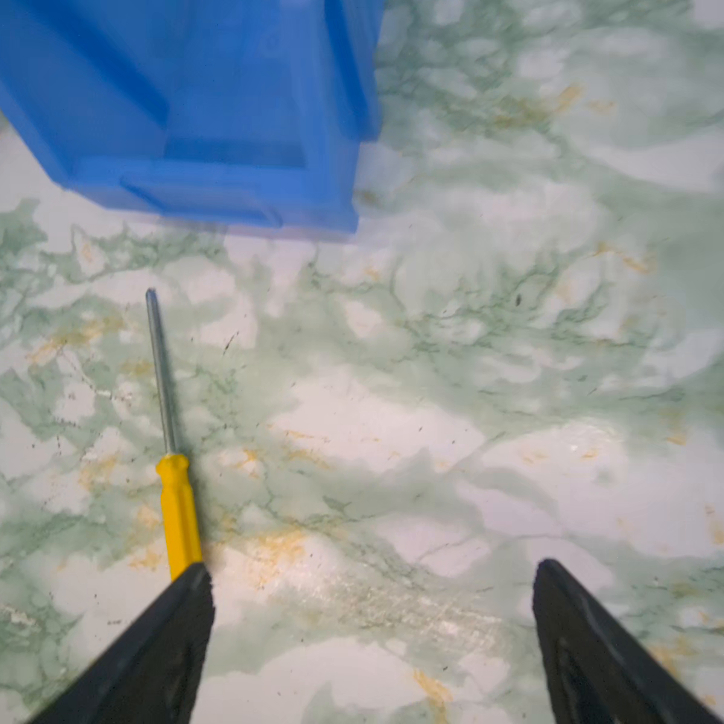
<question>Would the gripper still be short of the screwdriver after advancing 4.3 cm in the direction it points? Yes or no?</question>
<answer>yes</answer>
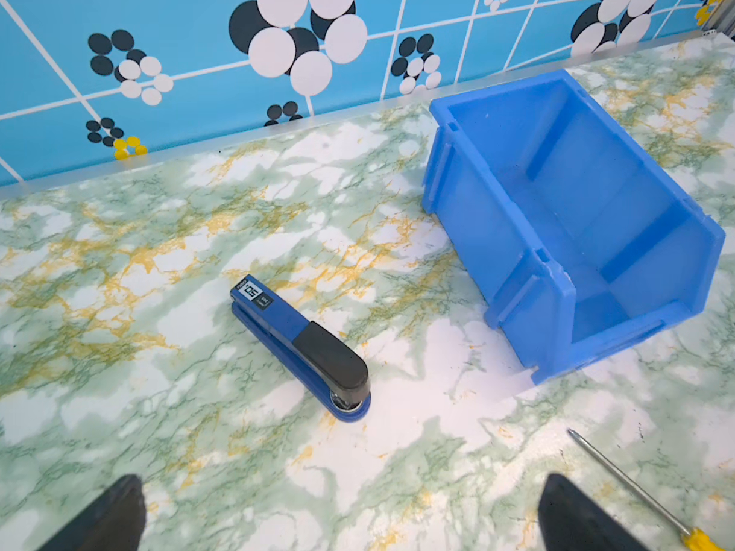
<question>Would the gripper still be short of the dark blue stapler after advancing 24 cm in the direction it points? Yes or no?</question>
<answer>no</answer>
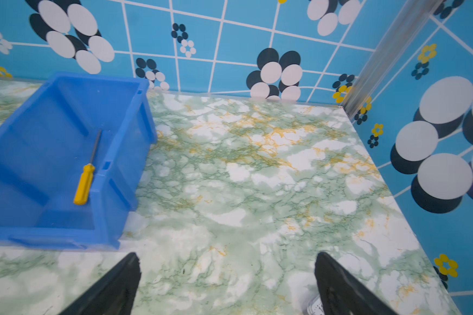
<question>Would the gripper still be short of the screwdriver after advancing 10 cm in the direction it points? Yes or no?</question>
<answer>yes</answer>
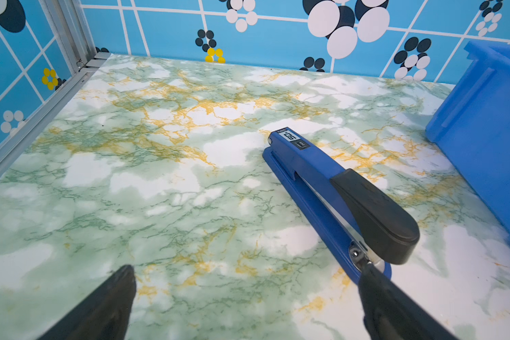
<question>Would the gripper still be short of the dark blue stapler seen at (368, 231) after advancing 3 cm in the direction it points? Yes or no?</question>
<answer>yes</answer>
